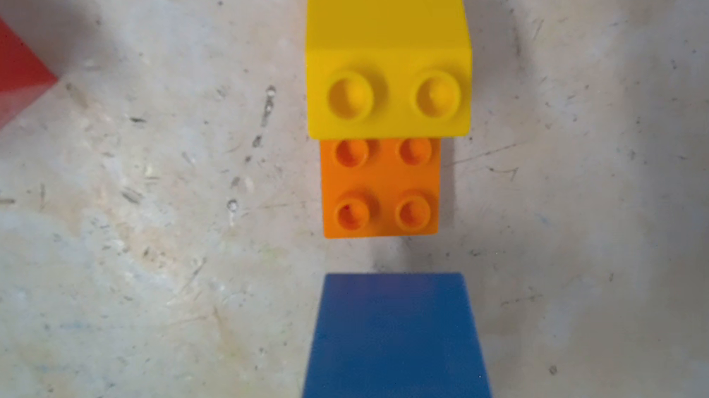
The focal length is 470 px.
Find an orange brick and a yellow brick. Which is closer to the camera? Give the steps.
Orange brick: at (379, 175), depth ≈ 11.7 cm
Yellow brick: at (389, 38), depth ≈ 8.9 cm
Comparison: 8.9 < 11.7
Answer: yellow brick
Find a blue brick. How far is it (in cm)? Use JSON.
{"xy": [398, 381], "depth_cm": 7.8}
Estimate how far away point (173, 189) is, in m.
0.129
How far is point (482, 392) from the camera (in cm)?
7.7
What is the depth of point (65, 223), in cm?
12.9
